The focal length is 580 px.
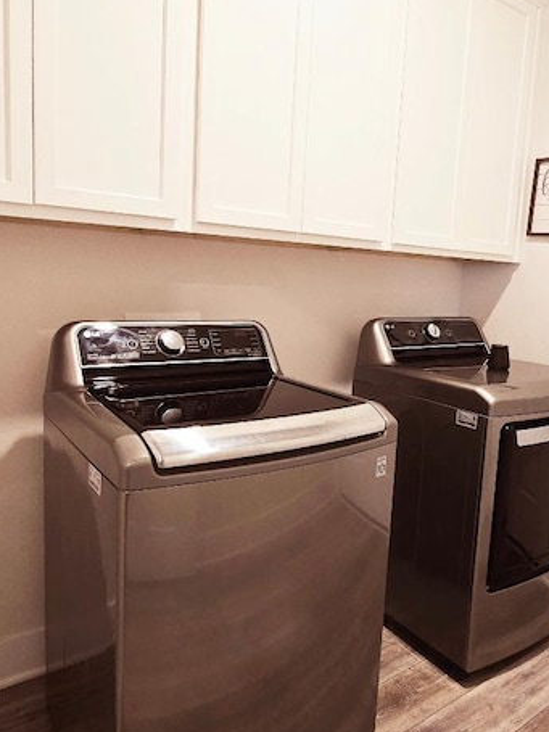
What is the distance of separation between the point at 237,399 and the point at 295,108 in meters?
0.82

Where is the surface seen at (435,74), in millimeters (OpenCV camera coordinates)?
(539, -970, 1850)

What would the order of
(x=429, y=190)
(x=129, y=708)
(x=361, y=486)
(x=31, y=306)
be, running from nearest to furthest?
(x=129, y=708) → (x=361, y=486) → (x=31, y=306) → (x=429, y=190)

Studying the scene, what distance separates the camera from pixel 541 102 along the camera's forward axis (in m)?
2.18

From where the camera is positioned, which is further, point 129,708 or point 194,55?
point 194,55

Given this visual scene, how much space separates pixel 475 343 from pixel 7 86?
6.07 feet

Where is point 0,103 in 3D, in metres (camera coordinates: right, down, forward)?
(-0.56, -0.54, 1.20)

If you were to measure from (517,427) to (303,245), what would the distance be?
2.77 ft

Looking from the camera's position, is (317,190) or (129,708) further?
(317,190)

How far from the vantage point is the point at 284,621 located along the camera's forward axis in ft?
3.82

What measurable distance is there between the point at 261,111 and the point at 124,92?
0.37 m

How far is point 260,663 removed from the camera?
1.15 metres

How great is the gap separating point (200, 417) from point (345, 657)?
0.63 meters

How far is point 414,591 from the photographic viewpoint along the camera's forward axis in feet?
6.09

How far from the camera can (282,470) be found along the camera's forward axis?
3.60 ft

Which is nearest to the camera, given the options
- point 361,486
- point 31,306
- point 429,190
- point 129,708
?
point 129,708

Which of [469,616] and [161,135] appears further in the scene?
[469,616]

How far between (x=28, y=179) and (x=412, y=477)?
134 centimetres

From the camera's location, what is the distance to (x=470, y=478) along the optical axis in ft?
5.31

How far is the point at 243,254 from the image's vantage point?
1.90 meters

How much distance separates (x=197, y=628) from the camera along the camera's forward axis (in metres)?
1.06

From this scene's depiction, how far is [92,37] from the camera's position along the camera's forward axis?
1.26 meters

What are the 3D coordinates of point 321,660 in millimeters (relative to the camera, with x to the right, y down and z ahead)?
(105, 626, 1253)
